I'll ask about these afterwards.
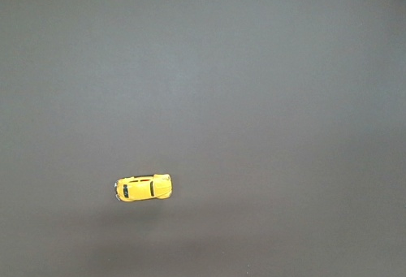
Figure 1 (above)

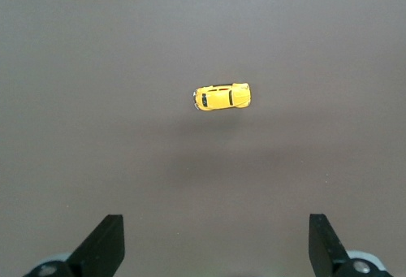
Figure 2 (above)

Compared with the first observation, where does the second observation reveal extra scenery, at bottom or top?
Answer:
bottom
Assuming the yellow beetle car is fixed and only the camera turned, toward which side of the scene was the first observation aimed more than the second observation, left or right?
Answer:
right
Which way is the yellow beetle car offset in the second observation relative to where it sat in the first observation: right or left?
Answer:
right
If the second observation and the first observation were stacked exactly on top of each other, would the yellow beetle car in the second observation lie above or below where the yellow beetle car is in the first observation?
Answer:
above
